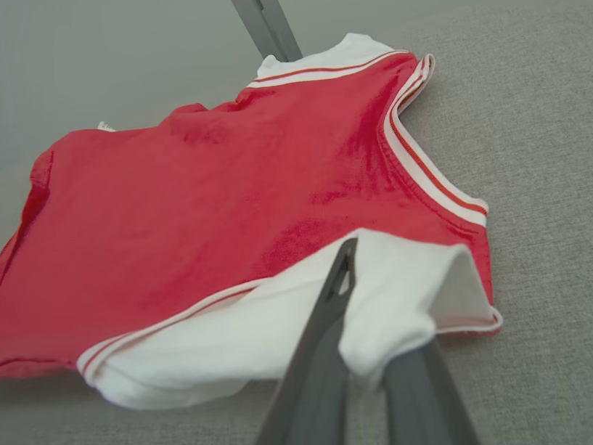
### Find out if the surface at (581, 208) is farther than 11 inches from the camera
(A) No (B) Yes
A

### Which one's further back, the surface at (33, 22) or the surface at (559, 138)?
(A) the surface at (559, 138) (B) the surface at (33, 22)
B

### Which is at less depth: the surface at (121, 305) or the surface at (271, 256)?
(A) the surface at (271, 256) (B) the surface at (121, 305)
A

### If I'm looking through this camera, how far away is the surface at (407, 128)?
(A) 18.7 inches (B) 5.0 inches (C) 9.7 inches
C

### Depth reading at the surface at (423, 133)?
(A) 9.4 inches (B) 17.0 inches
A

